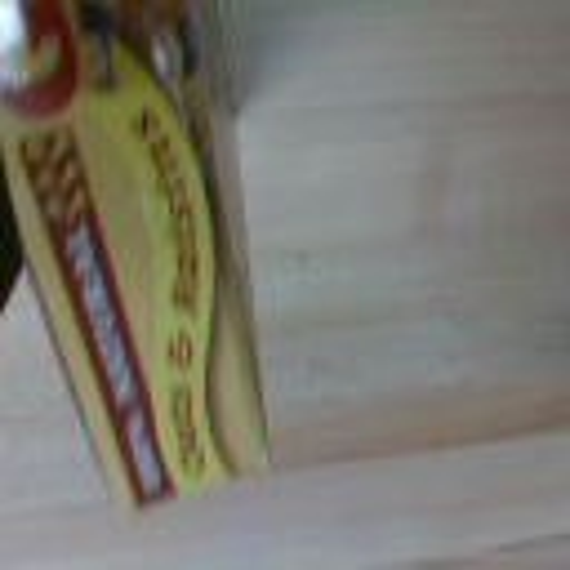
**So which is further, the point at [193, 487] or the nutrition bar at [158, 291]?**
The point at [193, 487].

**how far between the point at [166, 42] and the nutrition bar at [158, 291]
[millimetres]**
About 33 mm.

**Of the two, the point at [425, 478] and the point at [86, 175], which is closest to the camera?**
The point at [86, 175].

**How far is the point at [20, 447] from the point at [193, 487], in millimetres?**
About 198 mm.

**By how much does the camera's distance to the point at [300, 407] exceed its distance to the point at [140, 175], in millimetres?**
About 201 mm.

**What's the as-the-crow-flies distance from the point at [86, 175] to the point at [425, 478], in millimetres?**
About 282 mm.

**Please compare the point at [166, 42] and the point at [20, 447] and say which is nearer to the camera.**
The point at [166, 42].

